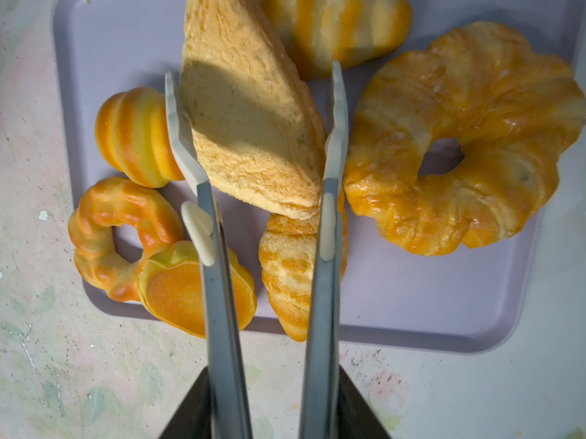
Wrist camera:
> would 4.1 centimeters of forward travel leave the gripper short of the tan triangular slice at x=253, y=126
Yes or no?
yes
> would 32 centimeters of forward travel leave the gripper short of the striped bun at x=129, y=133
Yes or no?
no
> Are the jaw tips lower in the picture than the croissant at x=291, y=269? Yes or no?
yes
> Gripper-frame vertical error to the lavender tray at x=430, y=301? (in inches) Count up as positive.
-2.4
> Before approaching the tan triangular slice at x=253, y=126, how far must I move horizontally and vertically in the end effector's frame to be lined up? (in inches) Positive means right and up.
(-0.2, +2.8)
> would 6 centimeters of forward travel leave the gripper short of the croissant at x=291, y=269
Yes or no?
yes
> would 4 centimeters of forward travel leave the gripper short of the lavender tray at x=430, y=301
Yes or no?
yes
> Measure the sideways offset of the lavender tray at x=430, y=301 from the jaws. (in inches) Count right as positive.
+5.5
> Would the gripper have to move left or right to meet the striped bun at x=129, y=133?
left
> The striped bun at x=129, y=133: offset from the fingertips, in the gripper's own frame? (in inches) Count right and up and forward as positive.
(-3.8, +2.5, +5.2)
